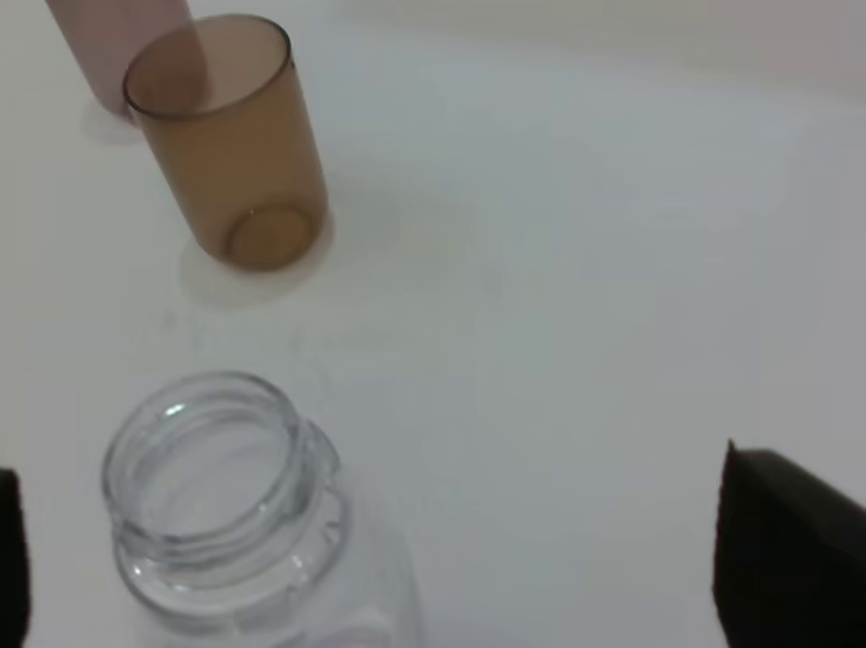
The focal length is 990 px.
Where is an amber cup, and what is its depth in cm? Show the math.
Location: (213, 89)
Edge pixels: (196, 22), (257, 268)
Span in pixels = √((257 − 196)² + (268 − 22)²) = 253 px
Physical span ≈ 10.6 cm
Depth = focal length × physical span ÷ span in pixels = 990 × 10.6 ÷ 253 = 41.5 cm
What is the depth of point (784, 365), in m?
0.340
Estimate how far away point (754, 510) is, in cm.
10.2
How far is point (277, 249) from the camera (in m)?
0.425
